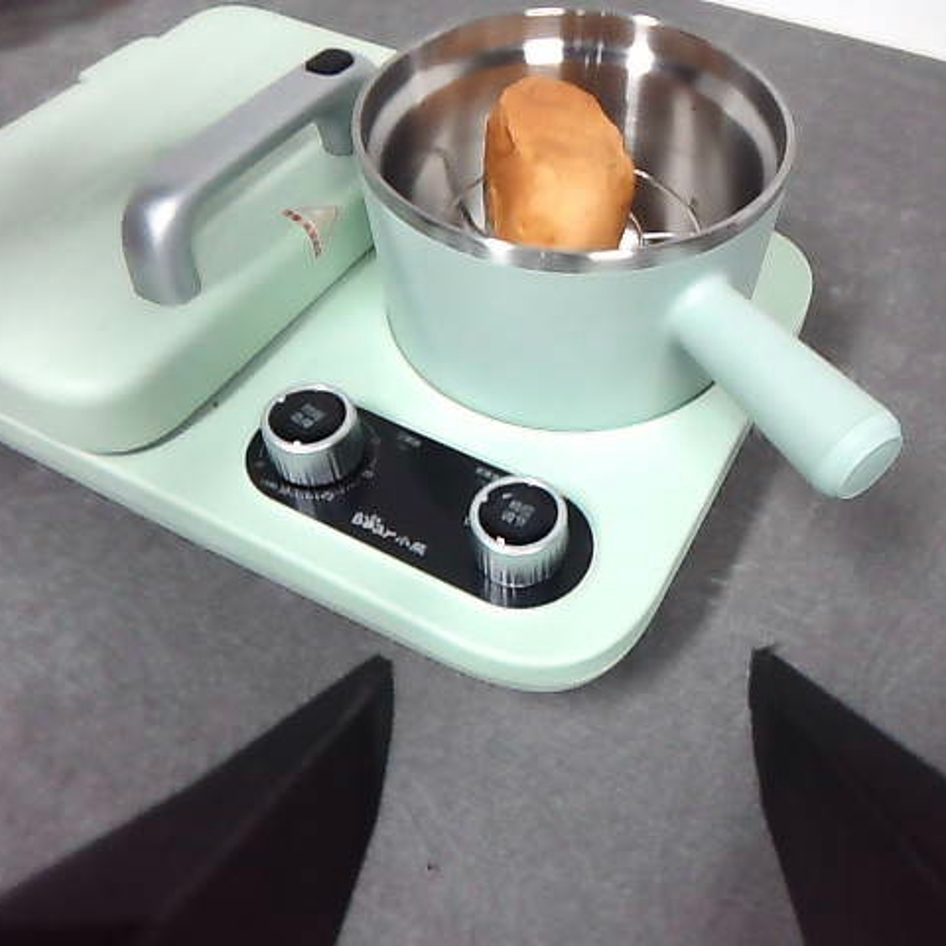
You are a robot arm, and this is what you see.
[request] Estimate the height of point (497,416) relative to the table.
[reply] 57 mm
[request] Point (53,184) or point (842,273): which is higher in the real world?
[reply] Point (53,184)
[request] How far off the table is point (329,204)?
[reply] 87 mm
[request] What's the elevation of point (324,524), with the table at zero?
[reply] 56 mm
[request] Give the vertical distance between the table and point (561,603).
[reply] 54 mm
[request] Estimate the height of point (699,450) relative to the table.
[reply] 54 mm
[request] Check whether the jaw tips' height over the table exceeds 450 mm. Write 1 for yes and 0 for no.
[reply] 0
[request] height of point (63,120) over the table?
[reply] 88 mm
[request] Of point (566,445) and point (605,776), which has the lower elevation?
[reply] Point (605,776)
